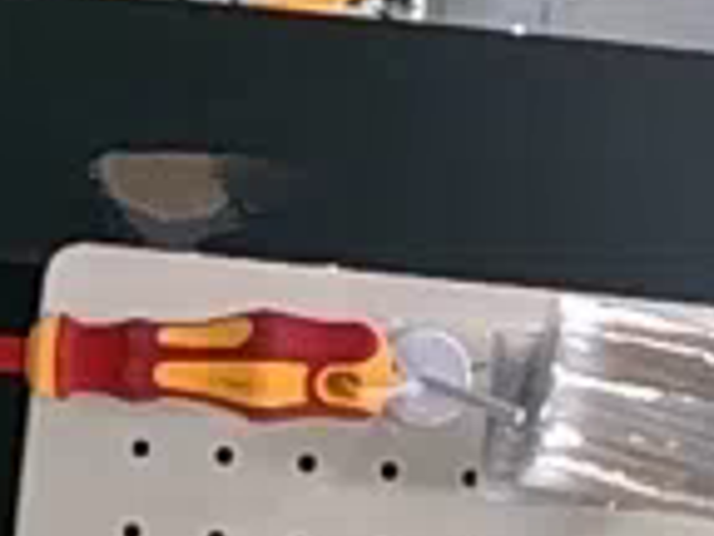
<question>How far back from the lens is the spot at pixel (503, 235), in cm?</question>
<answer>approximately 41.3 cm</answer>
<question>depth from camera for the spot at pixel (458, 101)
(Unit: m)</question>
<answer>approximately 0.417 m</answer>
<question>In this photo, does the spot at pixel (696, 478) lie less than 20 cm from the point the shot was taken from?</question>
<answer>nope</answer>
